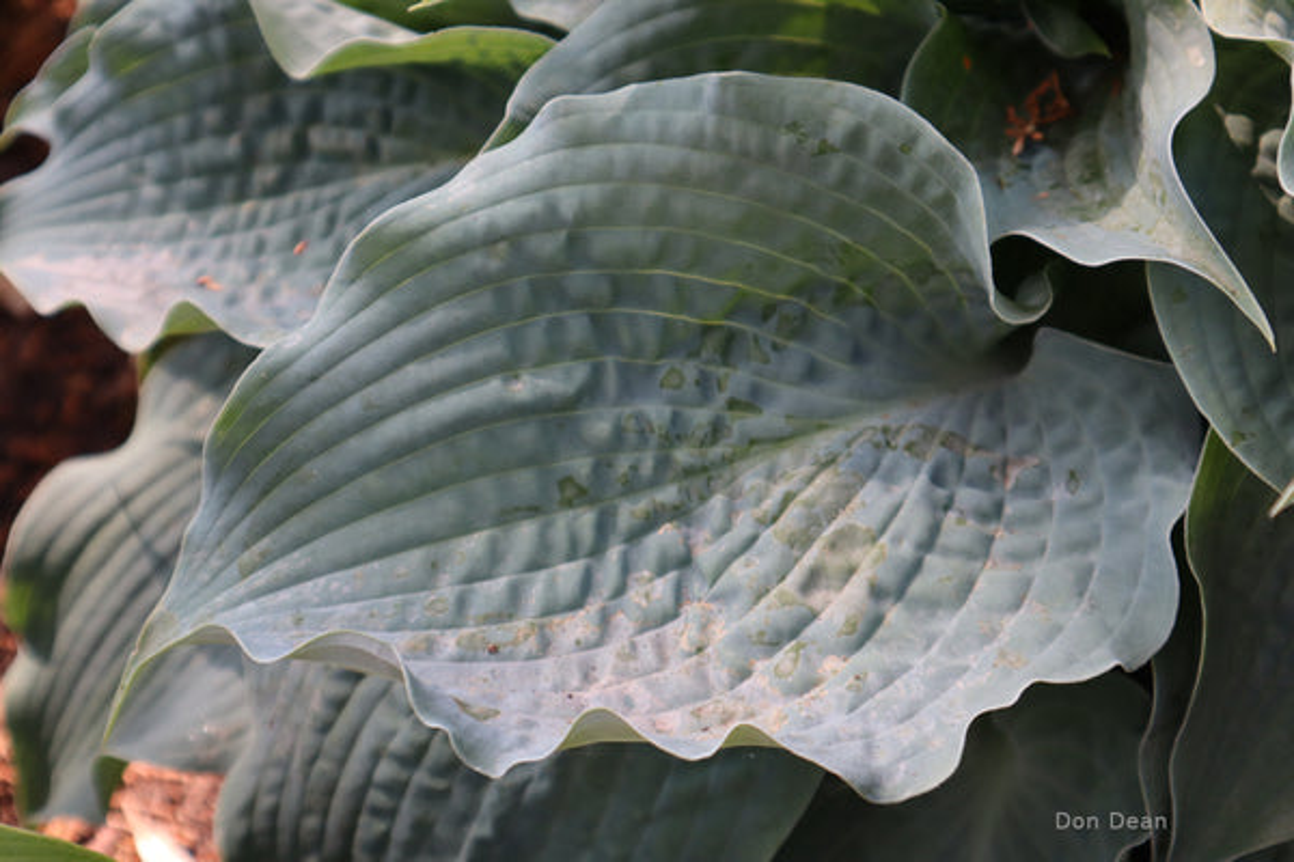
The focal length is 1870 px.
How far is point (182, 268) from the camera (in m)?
0.529
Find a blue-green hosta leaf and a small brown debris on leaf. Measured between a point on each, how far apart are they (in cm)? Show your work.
Blue-green hosta leaf: at (695, 453), depth ≈ 44.0 cm
Small brown debris on leaf: at (1036, 113), depth ≈ 47.9 cm
Offset across the image ≈ 12.4 cm
Depth offset = 47.9 - 44.0 = 3.9 cm
Distance = √(offset across the image² + depth offset²) = √(12.4² + 3.9²) = 13.0 cm
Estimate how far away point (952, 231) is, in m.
0.429
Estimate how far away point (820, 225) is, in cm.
43.8
